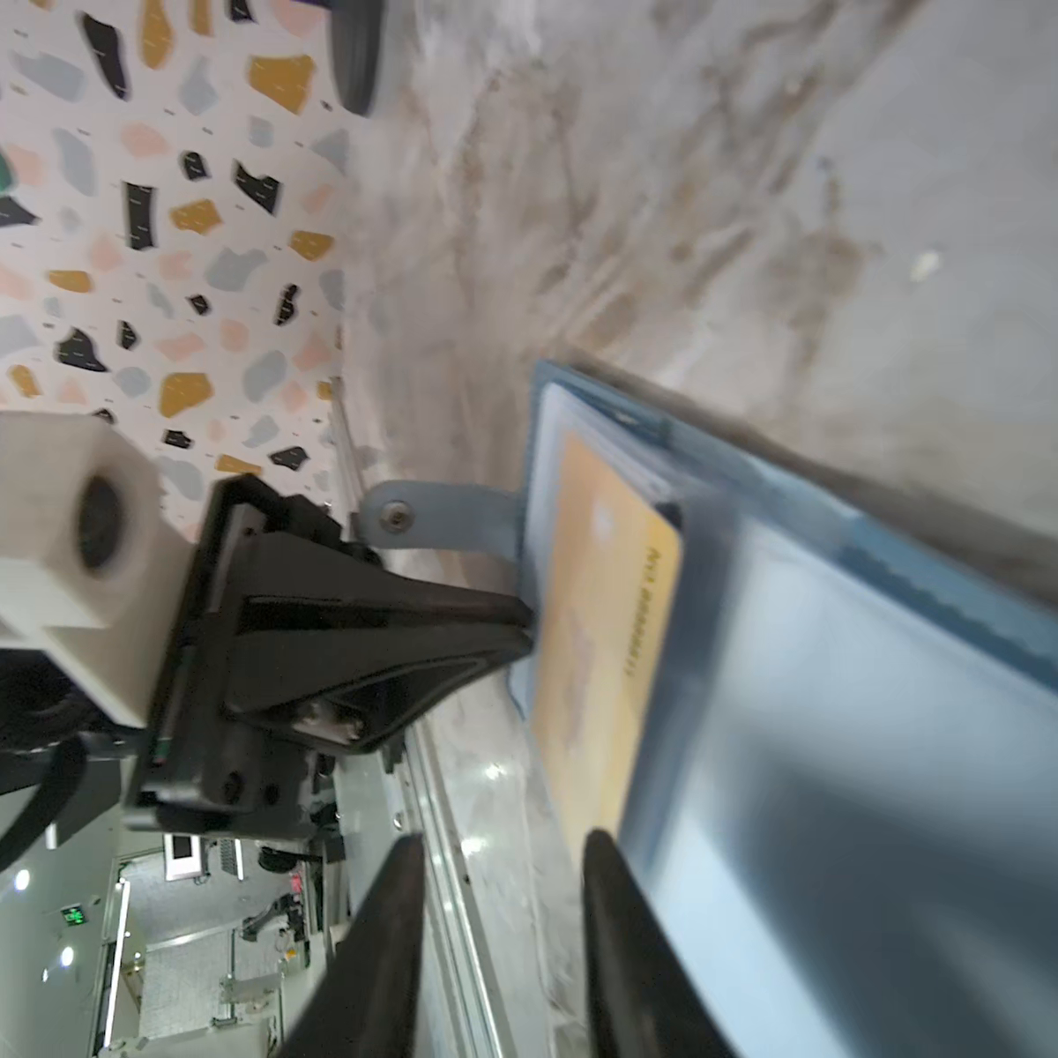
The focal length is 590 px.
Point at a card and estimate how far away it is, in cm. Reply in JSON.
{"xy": [595, 639], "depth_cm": 12.7}
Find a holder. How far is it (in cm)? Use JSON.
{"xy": [950, 733], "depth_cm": 6.6}
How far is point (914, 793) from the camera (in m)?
0.07
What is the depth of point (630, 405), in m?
0.13
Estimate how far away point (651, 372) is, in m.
0.12
